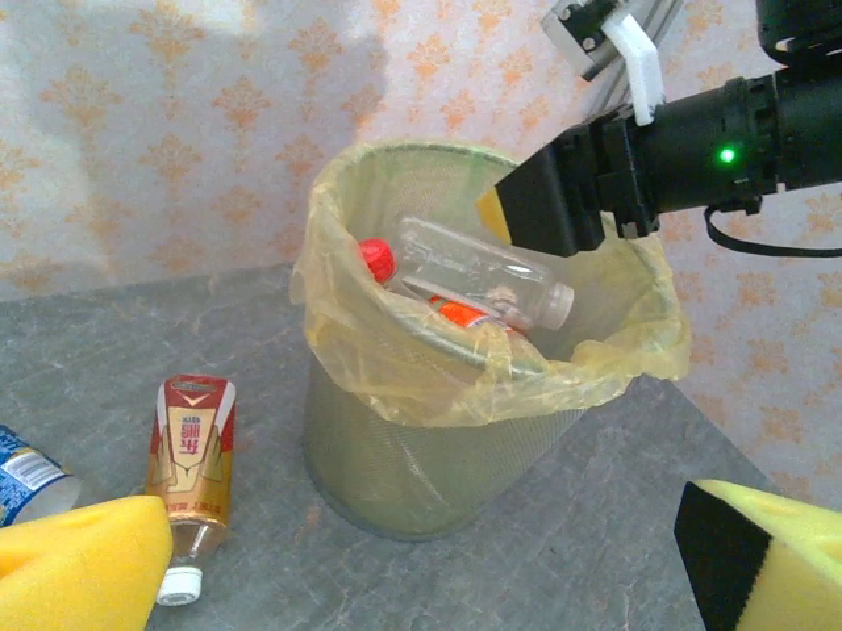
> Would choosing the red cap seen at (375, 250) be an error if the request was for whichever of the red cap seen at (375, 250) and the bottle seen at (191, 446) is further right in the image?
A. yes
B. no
B
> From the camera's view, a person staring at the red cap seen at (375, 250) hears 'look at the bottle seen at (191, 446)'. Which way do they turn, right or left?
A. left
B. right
A
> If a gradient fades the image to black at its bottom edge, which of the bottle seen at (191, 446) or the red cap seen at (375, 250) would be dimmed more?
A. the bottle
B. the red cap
A
